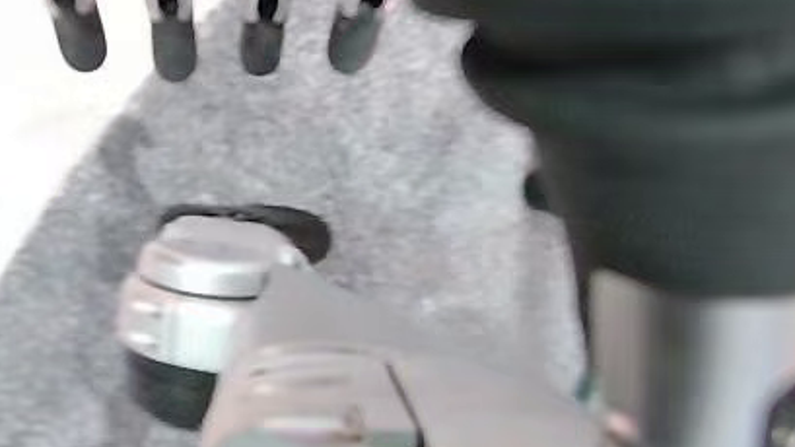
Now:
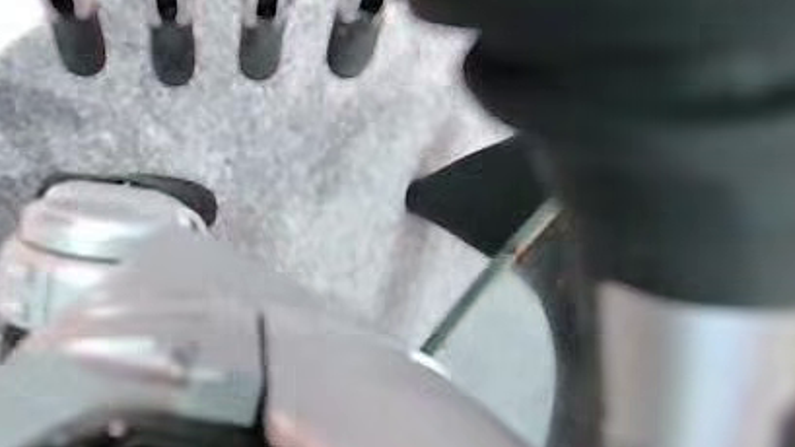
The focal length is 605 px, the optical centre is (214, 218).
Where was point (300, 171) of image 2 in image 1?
[403, 186]
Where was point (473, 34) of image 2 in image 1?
on the gripper
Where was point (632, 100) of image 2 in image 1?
on the gripper
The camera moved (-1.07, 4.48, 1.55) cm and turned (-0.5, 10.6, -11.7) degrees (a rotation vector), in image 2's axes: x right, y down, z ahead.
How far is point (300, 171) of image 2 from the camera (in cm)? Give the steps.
Same point in image 1: (403, 186)
Lens distortion: small
With the camera's turn undone = (403, 186) rotated by (0.5, -10.6, 11.7) degrees = (289, 208)
Shift in y = 208 - 171 = 37 px
Pixels from centre = 208 - 218 = -10 px
Depth = (focal length * move down - pixels from centre * move ahead) / shift = (605 * 4.48 - (-10) * 1.55) / 37 = (2710.4 - (-15.5)) / 37 = 2725.9 / 37 = 73.7 cm
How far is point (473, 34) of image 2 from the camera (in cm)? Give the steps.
Same point in image 1: it moves with the camera, so can't triangulate
Depth ≈ 6.2 cm
